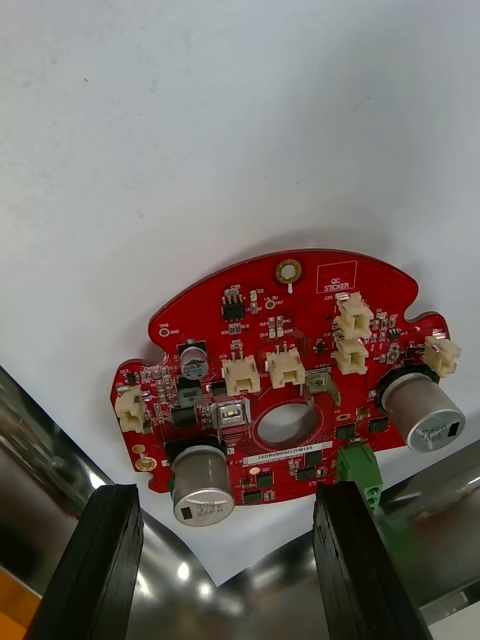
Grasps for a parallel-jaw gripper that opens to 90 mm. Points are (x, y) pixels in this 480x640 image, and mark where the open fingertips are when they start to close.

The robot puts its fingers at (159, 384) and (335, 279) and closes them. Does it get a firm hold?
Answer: No

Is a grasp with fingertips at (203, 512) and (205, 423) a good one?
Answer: Yes

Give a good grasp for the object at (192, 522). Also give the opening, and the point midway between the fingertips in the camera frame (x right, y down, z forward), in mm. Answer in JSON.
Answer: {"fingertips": [[130, 483], [265, 461]], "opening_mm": 38, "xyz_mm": [-9, 46, 111]}

